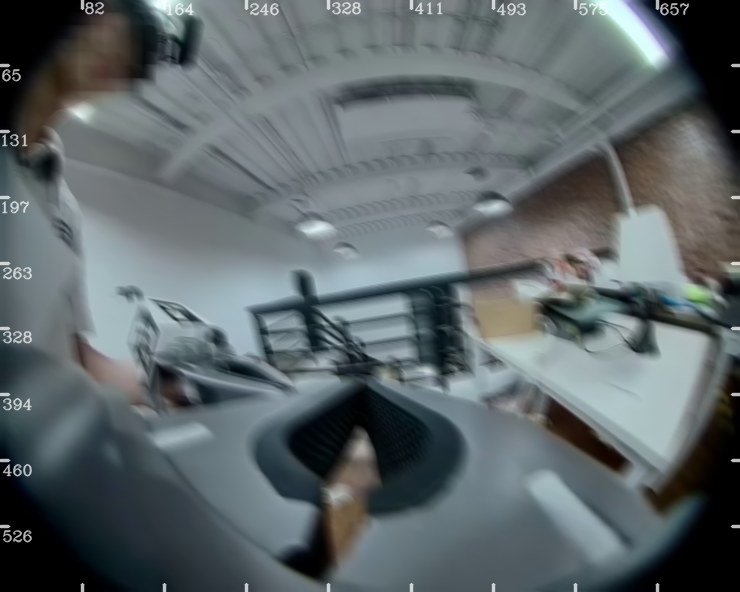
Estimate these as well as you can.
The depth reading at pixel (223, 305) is 228 cm.
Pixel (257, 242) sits 322 cm from the camera.
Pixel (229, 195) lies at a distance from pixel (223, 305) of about 193 cm.
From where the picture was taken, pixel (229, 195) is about 241 cm away.
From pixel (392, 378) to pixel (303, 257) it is 480 cm.
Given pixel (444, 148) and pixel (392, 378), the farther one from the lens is pixel (392, 378).
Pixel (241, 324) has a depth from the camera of 259 cm.
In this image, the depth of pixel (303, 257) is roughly 532 cm.
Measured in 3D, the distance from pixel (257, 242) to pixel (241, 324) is 171 cm.
